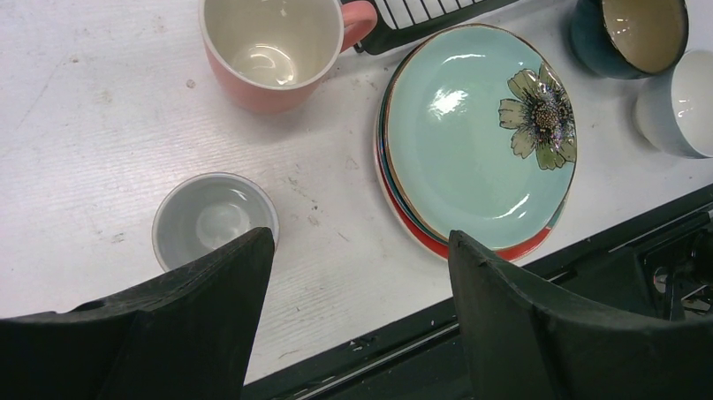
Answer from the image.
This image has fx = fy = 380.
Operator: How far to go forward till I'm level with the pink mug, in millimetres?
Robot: 195 millimeters along the approach axis.
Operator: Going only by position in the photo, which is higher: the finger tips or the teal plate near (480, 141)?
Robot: In the photo, the teal plate near (480, 141) appears higher than the finger tips.
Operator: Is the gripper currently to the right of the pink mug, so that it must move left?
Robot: yes
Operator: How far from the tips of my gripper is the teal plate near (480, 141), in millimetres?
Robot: Approximately 240 millimeters.
